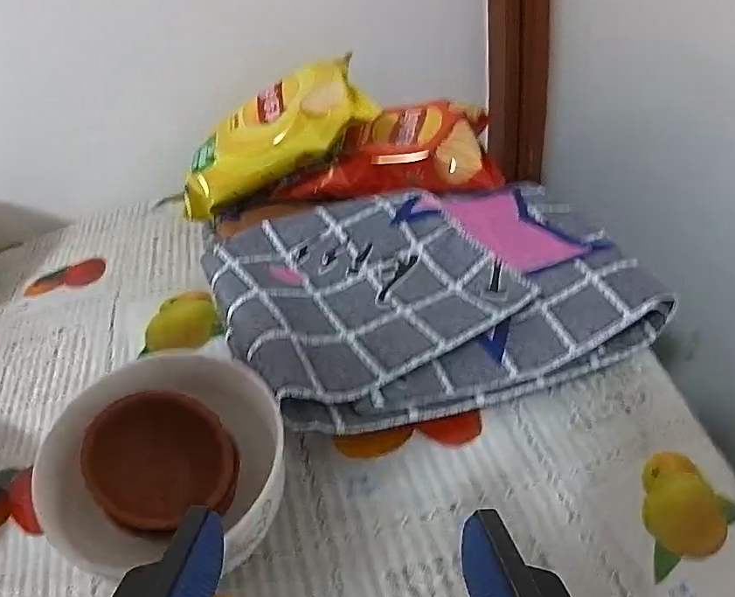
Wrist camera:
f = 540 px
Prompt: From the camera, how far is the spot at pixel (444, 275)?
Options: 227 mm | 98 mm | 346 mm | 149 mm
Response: 346 mm

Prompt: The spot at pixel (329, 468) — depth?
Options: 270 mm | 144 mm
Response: 270 mm

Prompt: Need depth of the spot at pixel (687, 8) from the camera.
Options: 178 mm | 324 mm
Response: 324 mm

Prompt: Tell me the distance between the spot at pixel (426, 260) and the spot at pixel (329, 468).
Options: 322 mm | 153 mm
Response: 153 mm

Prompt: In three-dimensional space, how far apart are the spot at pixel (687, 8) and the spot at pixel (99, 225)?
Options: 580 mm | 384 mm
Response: 580 mm

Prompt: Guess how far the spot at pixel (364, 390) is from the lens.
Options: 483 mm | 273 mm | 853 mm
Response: 273 mm

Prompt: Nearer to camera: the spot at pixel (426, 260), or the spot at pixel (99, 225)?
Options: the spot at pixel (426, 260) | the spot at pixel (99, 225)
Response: the spot at pixel (426, 260)

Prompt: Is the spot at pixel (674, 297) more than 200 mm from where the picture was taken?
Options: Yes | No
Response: Yes

